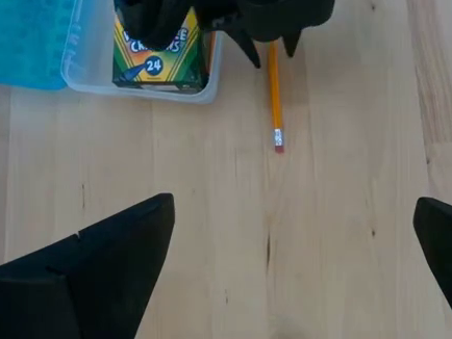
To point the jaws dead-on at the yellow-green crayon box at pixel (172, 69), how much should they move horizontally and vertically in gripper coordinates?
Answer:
left 84 mm / up 29 mm
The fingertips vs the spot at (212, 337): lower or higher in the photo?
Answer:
higher
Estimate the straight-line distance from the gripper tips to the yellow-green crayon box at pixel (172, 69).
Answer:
202 mm
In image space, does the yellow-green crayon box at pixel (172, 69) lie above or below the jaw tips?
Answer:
above
